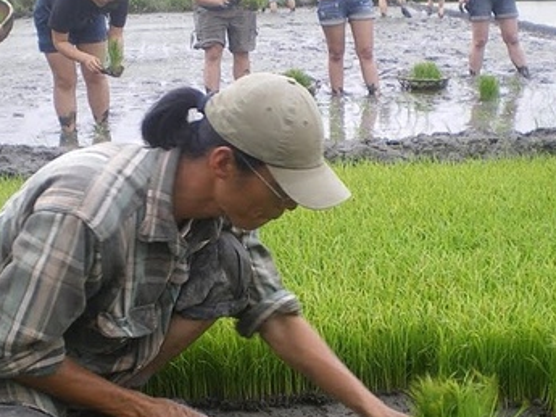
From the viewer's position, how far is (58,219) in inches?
93.5

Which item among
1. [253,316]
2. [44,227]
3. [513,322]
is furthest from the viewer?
[513,322]

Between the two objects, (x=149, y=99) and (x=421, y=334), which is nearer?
(x=421, y=334)

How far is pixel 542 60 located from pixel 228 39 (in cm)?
475

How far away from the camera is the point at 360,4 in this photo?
820 cm

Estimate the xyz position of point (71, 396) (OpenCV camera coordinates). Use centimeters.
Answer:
(-50, 46, 258)

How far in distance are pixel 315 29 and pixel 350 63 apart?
4.65m

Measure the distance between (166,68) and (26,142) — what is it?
4.34 m

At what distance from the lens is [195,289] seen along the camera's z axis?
2.78 metres

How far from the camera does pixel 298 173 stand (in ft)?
7.62

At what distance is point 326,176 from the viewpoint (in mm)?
2377

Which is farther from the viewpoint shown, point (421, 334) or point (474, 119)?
point (474, 119)

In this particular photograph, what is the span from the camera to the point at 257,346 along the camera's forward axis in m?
3.33

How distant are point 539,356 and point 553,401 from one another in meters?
0.15

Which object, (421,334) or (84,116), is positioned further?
(84,116)

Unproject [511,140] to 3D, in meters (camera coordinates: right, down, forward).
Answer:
(1.41, -0.41, 6.49)

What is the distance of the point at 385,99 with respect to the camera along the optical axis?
912 centimetres

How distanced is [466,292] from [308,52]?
9813mm

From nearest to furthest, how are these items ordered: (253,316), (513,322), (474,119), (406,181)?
(253,316) < (513,322) < (406,181) < (474,119)

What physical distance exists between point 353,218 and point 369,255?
0.54 metres

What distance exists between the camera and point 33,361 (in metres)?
2.47

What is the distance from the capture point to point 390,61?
1175 cm

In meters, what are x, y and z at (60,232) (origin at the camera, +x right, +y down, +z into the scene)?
(-0.48, 0.05, 2.38)
